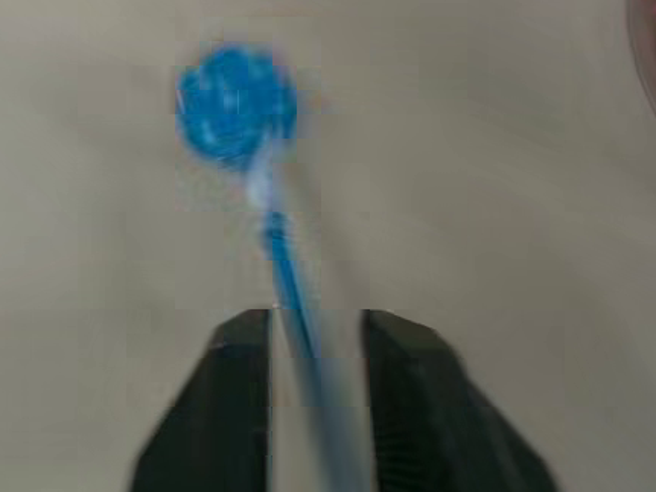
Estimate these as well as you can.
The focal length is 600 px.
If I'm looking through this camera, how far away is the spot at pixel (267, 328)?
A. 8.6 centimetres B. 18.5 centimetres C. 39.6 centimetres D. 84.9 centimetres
A.

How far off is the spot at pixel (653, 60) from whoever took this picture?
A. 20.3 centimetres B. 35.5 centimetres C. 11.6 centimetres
A.

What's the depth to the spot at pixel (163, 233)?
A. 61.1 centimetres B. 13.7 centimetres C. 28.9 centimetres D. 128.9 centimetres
B.

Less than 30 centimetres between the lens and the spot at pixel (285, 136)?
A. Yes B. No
A.

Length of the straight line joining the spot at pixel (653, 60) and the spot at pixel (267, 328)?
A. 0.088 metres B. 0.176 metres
B.

